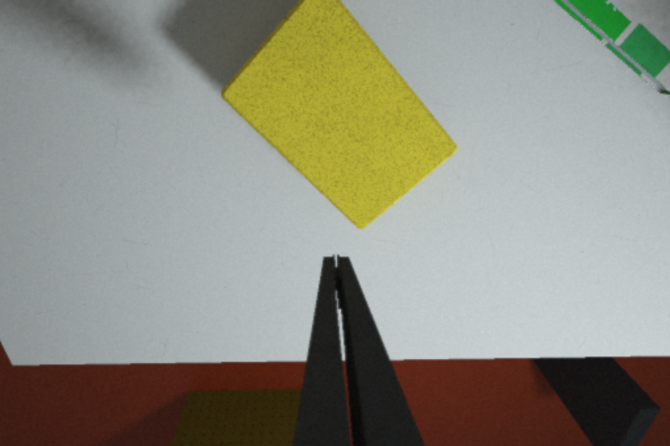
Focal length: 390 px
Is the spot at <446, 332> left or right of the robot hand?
right

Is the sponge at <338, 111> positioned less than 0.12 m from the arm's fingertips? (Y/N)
Y

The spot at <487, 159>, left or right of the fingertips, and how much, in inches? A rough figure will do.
4 in right

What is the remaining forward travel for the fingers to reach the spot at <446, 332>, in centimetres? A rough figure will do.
11 cm

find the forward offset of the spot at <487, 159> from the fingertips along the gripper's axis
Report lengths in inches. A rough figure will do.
4 in

